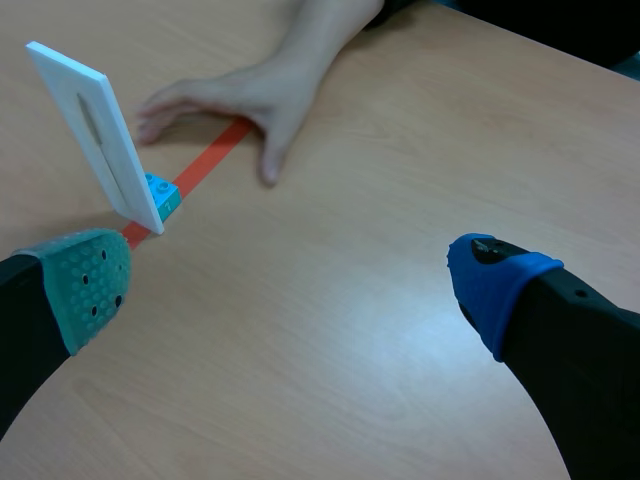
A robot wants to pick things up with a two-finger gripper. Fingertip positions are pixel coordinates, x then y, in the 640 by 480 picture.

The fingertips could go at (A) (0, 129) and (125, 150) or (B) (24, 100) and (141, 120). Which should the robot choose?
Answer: B

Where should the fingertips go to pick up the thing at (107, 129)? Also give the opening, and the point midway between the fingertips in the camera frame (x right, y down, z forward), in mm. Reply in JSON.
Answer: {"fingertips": [[28, 93], [139, 122]], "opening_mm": 72, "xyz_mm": [-146, -78, 232]}

